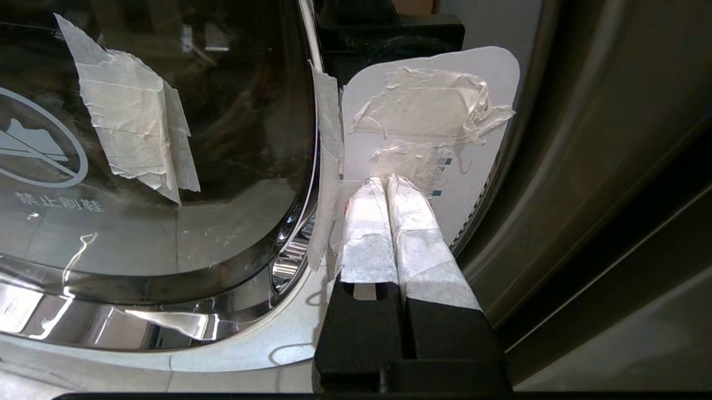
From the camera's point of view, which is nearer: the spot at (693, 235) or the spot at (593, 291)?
spot at (693, 235)

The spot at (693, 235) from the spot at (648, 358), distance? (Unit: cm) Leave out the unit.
7.8

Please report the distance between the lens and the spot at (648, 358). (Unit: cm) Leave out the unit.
17.9

